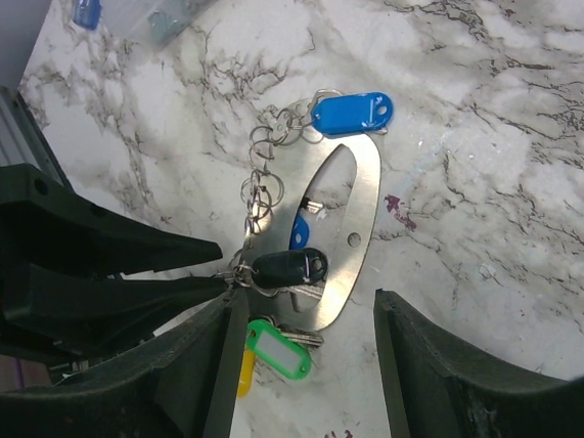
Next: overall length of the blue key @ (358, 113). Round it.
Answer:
around 5 cm
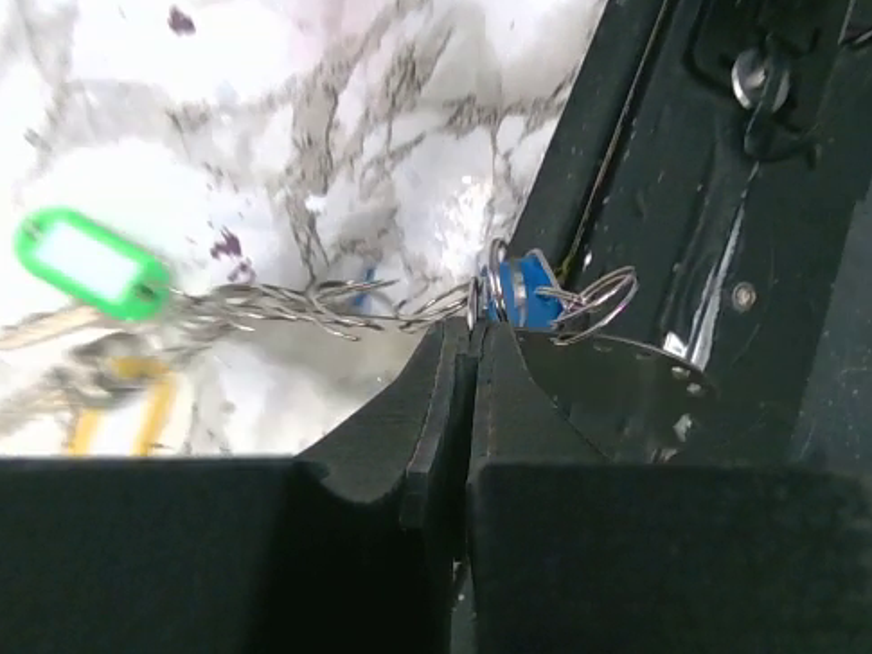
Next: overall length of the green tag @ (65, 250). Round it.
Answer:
around 5 cm
